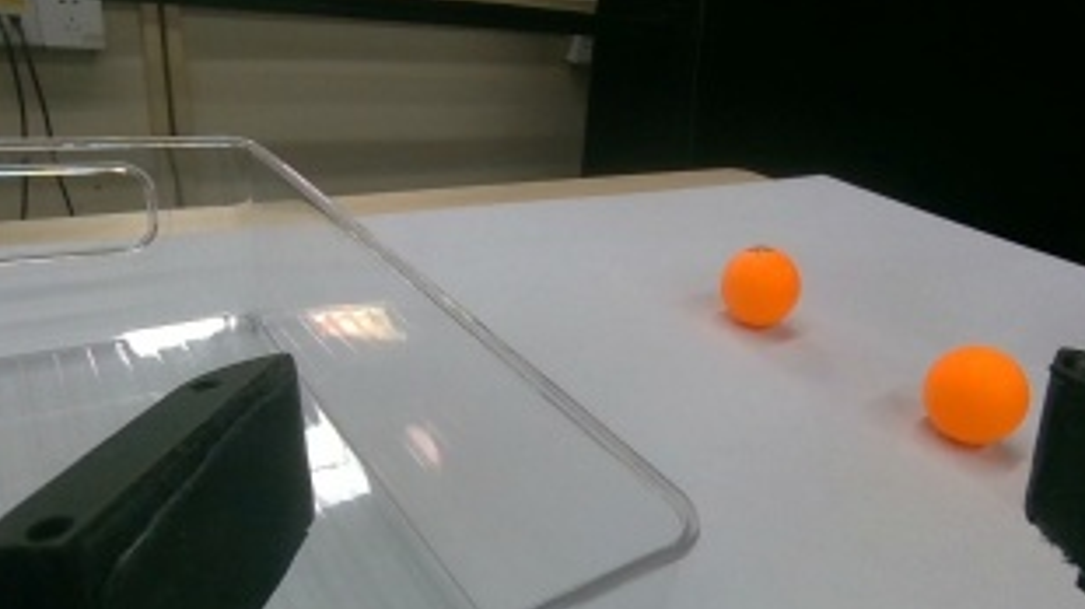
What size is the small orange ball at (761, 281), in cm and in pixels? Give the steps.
Real span ≈ 4.0 cm
Edges: (761, 246), (761, 327)
Span in the image = 327 - 246 = 81 px
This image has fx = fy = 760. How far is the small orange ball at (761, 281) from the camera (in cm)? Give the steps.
Distance = focal length * real span / span in the image = 760 * 4.0 / 81 = 37.5 cm
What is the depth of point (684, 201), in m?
0.587
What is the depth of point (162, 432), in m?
0.067
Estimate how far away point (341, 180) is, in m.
1.612
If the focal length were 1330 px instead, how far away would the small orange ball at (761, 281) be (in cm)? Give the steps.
Distance = focal length * real span / span in the image = 1330 * 4.0 / 81 = 65.7 cm
